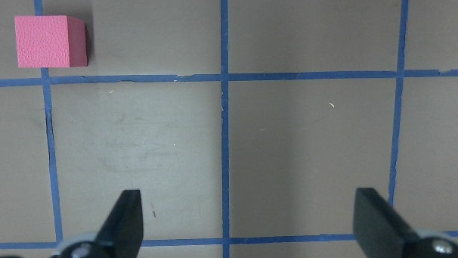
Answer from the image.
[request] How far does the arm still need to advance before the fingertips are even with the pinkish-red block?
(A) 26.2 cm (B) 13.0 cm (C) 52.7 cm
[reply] (A)
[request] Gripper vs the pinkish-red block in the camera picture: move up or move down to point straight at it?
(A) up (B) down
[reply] (A)
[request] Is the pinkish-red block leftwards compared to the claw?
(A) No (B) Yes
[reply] (B)
